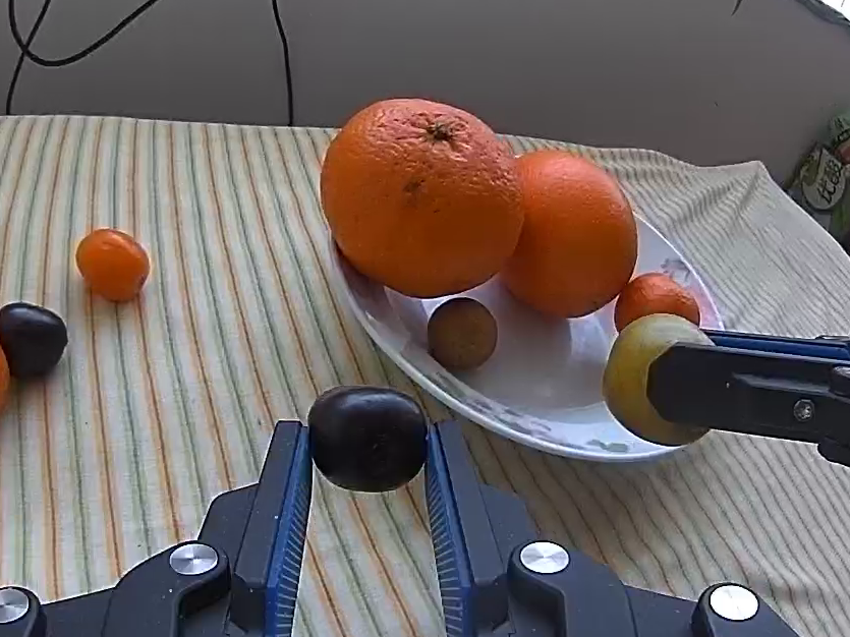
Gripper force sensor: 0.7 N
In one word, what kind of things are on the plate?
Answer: Fruit
What gripper opening do I need for the dark plum at (369, 439)? No need to be exact.
Answer: That'd be about 2 cm.
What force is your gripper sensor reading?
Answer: 0.7 N
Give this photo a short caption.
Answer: Robot grippers sorting fruit on a striped cloth
Find which of the tiny orange fruit at (114, 263) and the dark plum at (369, 439) lies farther from the camera.
Answer: I think the tiny orange fruit.
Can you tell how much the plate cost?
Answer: No, I can't tell its price from a photo.
